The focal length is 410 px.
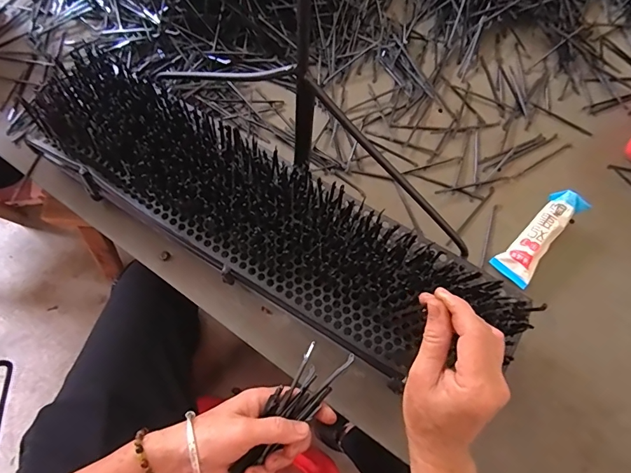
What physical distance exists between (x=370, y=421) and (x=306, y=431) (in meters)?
0.140

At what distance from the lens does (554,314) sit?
515 millimetres

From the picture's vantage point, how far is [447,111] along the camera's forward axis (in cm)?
60.6

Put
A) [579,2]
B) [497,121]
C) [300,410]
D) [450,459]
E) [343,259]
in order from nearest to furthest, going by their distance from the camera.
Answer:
[450,459]
[300,410]
[343,259]
[497,121]
[579,2]

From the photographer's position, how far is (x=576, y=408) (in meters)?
0.479

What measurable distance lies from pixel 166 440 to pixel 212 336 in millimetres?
621

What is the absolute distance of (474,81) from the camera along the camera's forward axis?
2.058 feet

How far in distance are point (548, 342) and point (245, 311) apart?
370 mm

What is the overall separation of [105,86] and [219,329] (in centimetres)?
62.7

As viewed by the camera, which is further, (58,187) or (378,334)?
(58,187)

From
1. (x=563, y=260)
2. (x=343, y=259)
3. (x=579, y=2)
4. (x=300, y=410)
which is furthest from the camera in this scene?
(x=579, y=2)

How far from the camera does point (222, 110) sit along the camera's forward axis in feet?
1.952

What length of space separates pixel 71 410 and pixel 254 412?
0.259m

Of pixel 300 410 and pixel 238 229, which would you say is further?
pixel 238 229

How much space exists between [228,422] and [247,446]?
25 mm

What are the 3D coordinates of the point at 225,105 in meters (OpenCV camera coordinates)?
(-0.134, -0.195, 0.600)

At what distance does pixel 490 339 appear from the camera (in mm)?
290

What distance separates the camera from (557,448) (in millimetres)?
469

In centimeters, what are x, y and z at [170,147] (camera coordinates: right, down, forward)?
(-15.6, -9.5, 43.1)

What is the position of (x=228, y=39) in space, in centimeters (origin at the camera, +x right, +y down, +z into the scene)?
(-13.6, -30.5, 62.8)

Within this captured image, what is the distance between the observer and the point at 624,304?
0.521 metres

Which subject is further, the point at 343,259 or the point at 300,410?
the point at 343,259

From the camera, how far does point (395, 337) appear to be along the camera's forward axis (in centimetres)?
41.1
